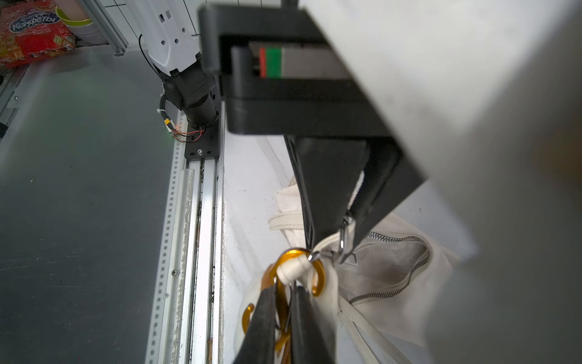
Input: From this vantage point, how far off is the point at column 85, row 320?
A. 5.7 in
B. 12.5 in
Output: B
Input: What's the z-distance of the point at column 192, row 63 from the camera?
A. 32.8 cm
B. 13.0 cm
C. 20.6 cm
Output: A
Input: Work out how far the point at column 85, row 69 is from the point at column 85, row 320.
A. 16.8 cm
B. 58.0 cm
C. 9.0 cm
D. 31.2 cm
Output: B
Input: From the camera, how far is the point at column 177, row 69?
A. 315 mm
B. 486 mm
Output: A
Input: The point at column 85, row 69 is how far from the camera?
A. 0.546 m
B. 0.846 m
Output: A
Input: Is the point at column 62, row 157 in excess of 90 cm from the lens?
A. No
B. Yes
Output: A
